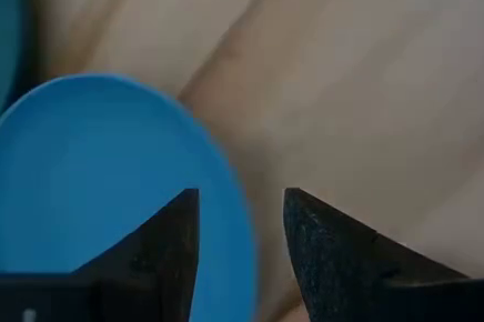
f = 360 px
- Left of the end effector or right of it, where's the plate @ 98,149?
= left
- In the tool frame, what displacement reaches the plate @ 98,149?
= Left 3.2 inches; down 0.9 inches; forward 4.2 inches
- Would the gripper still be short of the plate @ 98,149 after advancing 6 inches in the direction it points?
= No
